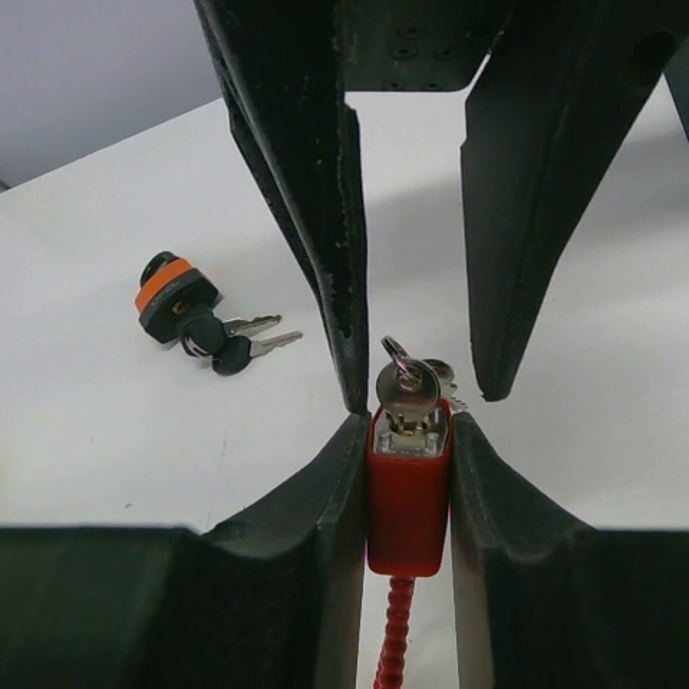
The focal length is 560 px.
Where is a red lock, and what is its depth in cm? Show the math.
Location: (408, 495)
Opposite edges: (369, 510), (446, 520)
Size in the image = sqrt((446 - 369)**2 + (520 - 510)**2) = 78 px
True size ~ 1.7 cm
Depth = focal length * true size / size in the image = 560 * 1.7 / 78 = 12.2 cm
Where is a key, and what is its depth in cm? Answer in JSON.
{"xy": [408, 385], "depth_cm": 12.7}
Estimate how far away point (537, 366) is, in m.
0.231
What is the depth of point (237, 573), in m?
0.044
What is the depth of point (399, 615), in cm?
12.9
